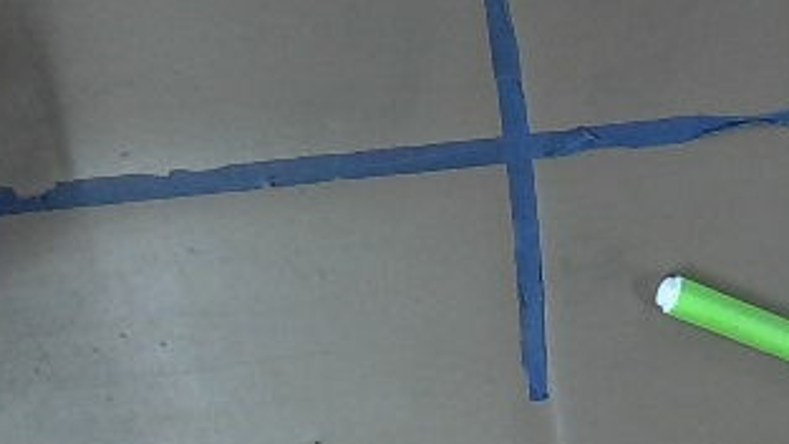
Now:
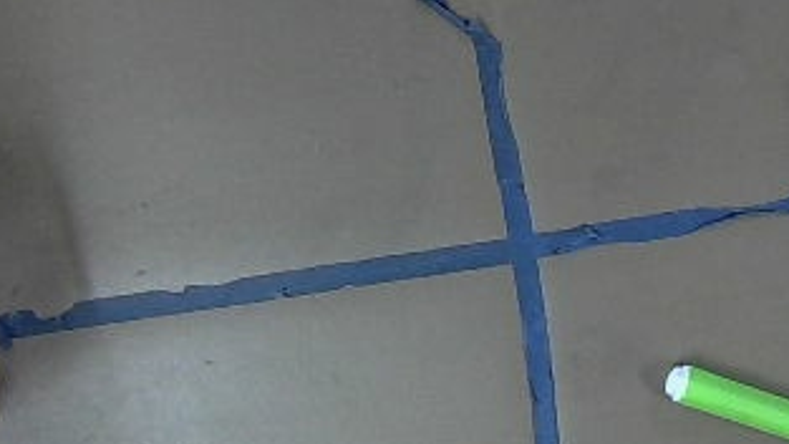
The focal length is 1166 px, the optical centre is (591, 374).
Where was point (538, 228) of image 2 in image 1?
[534, 128]
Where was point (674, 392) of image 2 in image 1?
[665, 303]
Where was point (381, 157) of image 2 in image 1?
[376, 46]
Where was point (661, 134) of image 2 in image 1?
[665, 37]
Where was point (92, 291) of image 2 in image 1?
[73, 171]
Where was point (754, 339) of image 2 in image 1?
[749, 253]
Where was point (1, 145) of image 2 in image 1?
out of view
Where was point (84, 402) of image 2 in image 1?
[64, 286]
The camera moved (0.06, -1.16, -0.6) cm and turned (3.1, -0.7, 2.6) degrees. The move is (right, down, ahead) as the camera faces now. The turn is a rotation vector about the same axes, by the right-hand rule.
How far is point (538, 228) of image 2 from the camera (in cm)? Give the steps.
In image 1: (534, 128)
Lens distortion: small
Without the rotation = (534, 128) rotated by (-3.1, 0.7, -2.6) degrees = (539, 196)
Parallax in y = 196 - 228 = -32 px
Pixels from centre = 196 - 374 = -178 px
Depth = (focal length × move down - pixels from centre × move ahead) / parallax = (1166 × (-1.16) - (-178) × (-0.6)) / (-32) = (-1352.56 - 106.8) / (-32) = -1459.36 / (-32) = 45.6 cm
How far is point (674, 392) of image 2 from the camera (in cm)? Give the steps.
In image 1: (665, 303)
Lens distortion: small
Without the rotation = (665, 303) rotated by (-3.1, 0.7, -2.6) degrees = (677, 363)
Parallax in y = 363 - 392 = -29 px
Pixels from centre = 363 - 374 = -11 px
Depth = (focal length × move down - pixels from centre × move ahead) / parallax = (1166 × (-1.16) - (-11) × (-0.6)) / (-29) = (-1352.56 - 6.6) / (-29) = -1359.16 / (-29) = 46.9 cm
